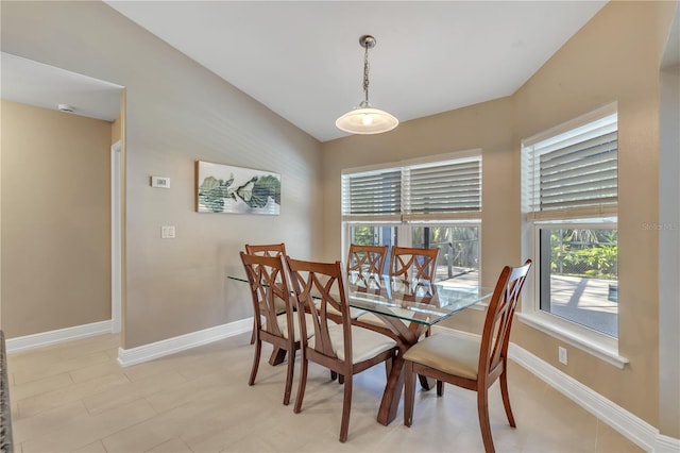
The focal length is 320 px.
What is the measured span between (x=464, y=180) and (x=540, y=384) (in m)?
1.91

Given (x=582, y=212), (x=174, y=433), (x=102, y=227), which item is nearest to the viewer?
(x=174, y=433)

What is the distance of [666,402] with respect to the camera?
65.3 inches

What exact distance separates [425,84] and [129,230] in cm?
296

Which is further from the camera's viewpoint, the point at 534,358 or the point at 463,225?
the point at 463,225

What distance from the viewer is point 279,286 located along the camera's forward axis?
219 cm

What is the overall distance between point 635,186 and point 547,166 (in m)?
0.82

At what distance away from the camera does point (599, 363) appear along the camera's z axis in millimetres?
2045

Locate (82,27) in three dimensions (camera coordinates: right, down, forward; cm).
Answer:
(-202, -156, 248)

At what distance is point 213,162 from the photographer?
334 cm

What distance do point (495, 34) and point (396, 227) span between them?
215 cm

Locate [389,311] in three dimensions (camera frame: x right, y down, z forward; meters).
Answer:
(0.30, 0.51, 1.91)

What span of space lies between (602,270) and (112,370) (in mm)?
3861

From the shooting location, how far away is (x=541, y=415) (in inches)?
81.0

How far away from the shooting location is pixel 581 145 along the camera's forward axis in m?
2.29

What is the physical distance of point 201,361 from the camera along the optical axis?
2861 mm

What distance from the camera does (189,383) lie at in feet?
8.09

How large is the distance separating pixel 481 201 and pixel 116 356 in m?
3.77

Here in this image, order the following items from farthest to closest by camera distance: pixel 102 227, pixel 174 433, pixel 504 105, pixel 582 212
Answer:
pixel 102 227 > pixel 504 105 > pixel 582 212 > pixel 174 433

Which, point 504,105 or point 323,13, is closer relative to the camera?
point 323,13

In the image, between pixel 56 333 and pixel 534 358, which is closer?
pixel 534 358

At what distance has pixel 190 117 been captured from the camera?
125 inches

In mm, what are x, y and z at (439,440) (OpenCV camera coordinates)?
(571, 1231, 1820)
